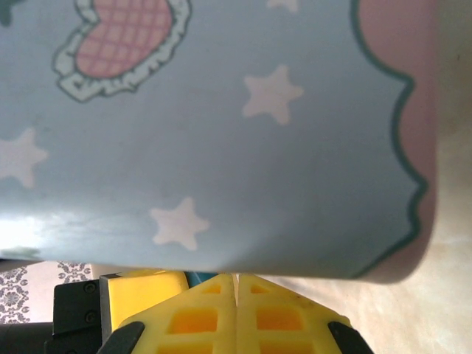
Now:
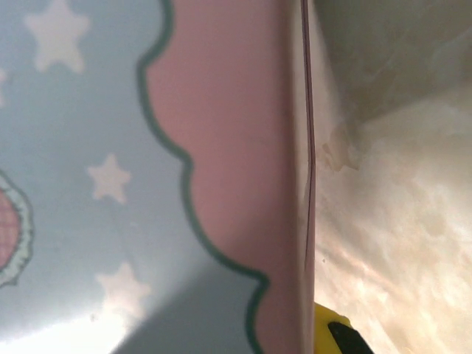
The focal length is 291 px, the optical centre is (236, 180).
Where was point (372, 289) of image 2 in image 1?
hidden
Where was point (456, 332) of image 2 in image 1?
[386, 339]
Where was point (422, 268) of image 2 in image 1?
[359, 286]
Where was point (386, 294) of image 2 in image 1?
hidden
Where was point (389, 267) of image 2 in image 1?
[336, 295]
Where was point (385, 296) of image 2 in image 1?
hidden
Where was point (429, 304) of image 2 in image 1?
[367, 319]
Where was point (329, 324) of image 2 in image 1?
on the gripper
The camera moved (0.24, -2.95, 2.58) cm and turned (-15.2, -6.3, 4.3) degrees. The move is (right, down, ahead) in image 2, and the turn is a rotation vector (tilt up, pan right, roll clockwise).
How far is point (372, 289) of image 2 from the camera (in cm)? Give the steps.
In image 1: hidden, so can't triangulate
Estimated depth ≈ 18.2 cm
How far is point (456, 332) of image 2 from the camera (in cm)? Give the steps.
In image 1: (386, 339)
Lens distortion: small
With the camera's turn undone = (386, 339) rotated by (15.2, 6.3, -4.3) degrees = (420, 244)
Shift in y = 244 − 332 = -88 px
Pixels from centre = 244 − 180 = 64 px
Depth = (focal length × move down − pixels from centre × move ahead) ÷ shift = (291 × (-2.95) − 64 × 2.58) ÷ (-88) = (-858.45 − 165.12) ÷ (-88) = -1023.57 ÷ (-88) = 11.6 cm
